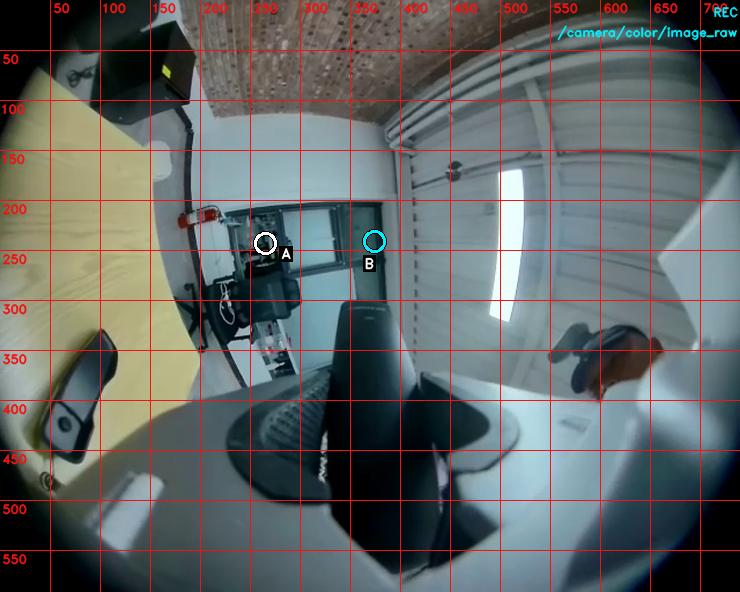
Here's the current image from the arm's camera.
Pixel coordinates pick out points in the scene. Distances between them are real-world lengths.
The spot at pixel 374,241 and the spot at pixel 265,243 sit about 1.66 metres from each other.
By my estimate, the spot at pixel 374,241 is 2.83 metres from the camera.
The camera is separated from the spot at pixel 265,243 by 2.11 metres.
